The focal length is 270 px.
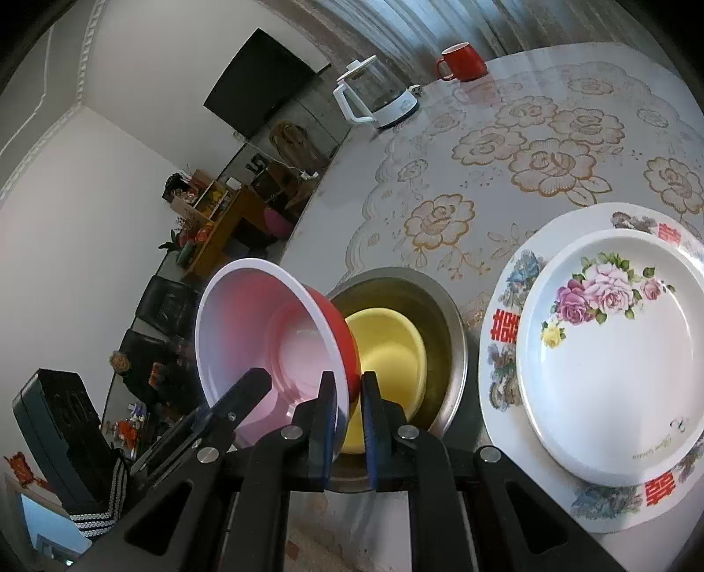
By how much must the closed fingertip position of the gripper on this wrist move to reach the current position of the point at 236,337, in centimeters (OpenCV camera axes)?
(-7.3, -1.7, 3.4)

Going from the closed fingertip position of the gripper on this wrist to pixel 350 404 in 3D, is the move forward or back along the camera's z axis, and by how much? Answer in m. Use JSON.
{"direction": "back", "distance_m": 0.028}

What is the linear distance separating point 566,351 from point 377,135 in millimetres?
607

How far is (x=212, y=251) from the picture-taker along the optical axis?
247.7 cm

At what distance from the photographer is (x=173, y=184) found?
2.46 meters

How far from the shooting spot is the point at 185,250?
243.9 centimetres

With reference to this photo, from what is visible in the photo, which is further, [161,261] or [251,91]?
[161,261]

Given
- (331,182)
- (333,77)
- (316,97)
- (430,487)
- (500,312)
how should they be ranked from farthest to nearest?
(316,97)
(333,77)
(331,182)
(500,312)
(430,487)

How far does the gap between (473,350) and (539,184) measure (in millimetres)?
186

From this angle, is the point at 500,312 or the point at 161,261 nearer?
the point at 500,312

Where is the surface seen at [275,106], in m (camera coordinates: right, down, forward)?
(-0.585, -1.632, 1.700)

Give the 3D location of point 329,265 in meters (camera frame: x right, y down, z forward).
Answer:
(-0.025, -0.059, 0.384)

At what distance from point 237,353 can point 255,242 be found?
3.17 metres

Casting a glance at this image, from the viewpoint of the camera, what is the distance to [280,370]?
17.6cm

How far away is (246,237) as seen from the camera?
9.772 ft

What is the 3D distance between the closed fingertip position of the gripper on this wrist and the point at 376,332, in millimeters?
100

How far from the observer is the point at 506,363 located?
13.2 cm

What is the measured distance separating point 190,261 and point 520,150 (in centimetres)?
296.4

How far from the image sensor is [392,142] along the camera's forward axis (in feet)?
1.54

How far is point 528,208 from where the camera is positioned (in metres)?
0.20

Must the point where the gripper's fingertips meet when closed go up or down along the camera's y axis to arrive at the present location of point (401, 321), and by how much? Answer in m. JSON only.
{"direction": "up", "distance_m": 0.026}

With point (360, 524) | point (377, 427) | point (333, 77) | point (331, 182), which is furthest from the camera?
point (333, 77)

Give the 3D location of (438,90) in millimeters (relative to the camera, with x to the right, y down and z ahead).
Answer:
(222, -527, 473)

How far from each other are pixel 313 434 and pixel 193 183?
11.472ft

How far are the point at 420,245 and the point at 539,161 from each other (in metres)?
0.18

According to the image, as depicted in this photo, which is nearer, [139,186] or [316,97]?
[316,97]

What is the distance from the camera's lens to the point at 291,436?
0.248 feet
